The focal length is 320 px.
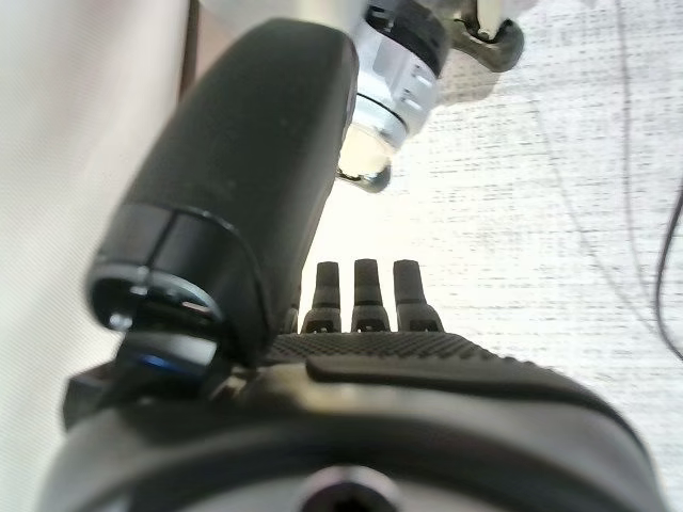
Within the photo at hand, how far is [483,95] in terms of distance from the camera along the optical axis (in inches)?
20.53

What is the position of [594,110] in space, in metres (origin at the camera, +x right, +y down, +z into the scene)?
(0.427, -0.220, 0.489)

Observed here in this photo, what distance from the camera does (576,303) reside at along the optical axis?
1.698 feet

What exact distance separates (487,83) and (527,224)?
0.24 metres

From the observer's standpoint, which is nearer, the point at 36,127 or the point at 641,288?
the point at 36,127

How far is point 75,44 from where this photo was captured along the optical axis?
318 millimetres

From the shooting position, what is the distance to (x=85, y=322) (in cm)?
34.4

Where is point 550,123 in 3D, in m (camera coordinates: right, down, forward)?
(0.367, -0.206, 0.505)

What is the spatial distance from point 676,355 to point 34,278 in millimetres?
870

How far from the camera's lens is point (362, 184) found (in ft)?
1.84

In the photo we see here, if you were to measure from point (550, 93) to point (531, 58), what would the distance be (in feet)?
0.20

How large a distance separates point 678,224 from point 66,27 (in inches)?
32.58

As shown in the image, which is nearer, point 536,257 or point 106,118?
point 106,118

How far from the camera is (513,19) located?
19.77 inches

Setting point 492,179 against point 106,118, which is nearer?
point 106,118

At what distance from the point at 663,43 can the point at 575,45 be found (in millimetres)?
120

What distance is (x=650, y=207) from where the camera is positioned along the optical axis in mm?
483

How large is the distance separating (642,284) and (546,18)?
0.44m

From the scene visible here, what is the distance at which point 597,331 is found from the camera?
51.4 cm

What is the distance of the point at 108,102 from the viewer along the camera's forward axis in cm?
34.3

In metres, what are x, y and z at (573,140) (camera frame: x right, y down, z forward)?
(0.400, -0.177, 0.499)
